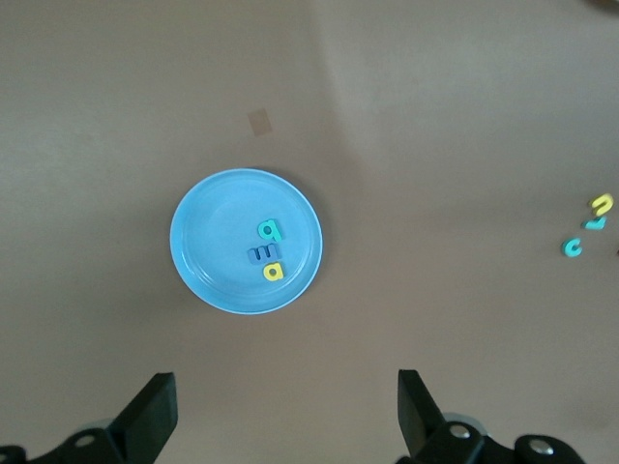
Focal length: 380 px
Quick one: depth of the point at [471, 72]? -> 46.4 centimeters
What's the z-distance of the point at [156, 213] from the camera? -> 50.1 centimeters
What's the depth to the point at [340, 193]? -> 50.1 centimeters
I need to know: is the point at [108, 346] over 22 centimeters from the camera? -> yes
